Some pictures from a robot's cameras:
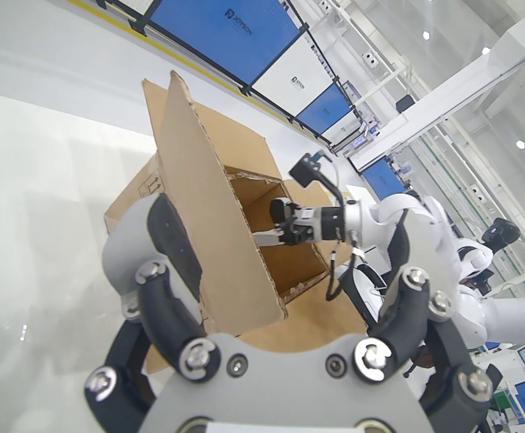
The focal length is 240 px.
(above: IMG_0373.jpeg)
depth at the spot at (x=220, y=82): 2.8 m
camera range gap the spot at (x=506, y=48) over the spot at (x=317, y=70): 0.7 m
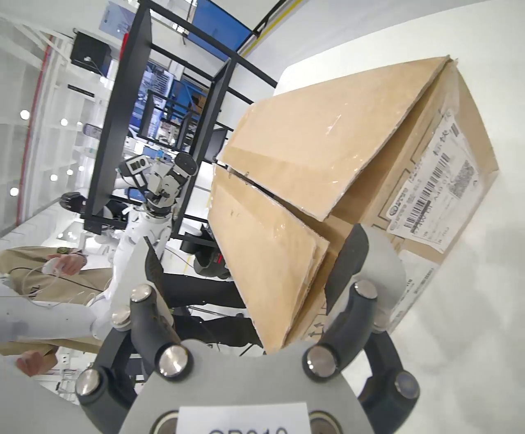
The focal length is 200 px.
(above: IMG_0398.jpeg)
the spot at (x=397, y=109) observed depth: 0.1 m
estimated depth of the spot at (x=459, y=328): 0.2 m
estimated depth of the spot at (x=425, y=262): 0.2 m
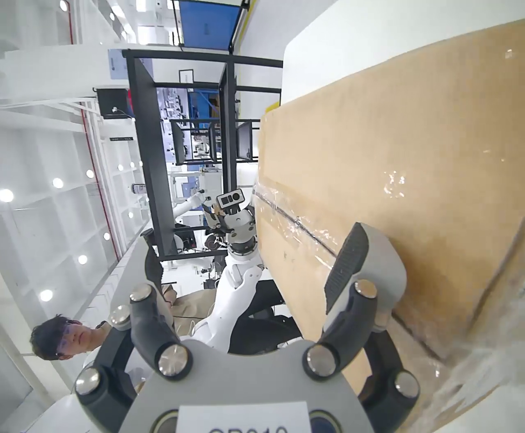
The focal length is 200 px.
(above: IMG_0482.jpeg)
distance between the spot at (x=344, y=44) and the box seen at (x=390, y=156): 0.4 m
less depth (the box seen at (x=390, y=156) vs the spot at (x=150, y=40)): the box seen at (x=390, y=156)
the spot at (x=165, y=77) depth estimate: 2.8 m
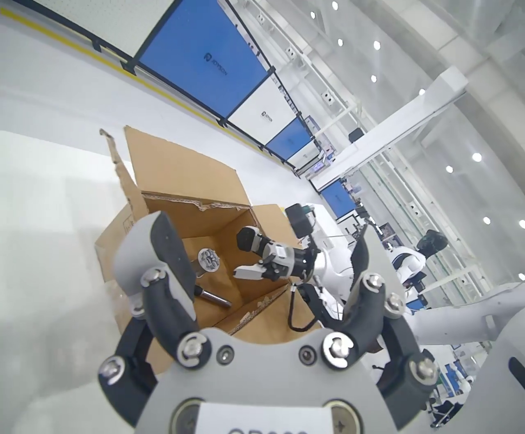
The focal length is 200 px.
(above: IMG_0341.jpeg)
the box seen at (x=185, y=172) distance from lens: 0.4 m
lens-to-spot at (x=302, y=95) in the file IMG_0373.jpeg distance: 3.7 m
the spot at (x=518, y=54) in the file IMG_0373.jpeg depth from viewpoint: 3.9 m
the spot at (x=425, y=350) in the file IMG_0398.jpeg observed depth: 0.2 m
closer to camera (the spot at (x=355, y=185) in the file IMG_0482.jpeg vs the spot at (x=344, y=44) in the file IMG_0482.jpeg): the spot at (x=355, y=185) in the file IMG_0482.jpeg
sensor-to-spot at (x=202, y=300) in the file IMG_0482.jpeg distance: 0.9 m
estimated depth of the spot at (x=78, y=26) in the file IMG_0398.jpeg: 2.2 m
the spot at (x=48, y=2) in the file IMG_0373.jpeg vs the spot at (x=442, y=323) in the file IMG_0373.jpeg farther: the spot at (x=48, y=2) in the file IMG_0373.jpeg
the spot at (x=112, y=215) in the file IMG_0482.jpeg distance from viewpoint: 4.8 m
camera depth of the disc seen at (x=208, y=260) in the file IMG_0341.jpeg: 0.4 m
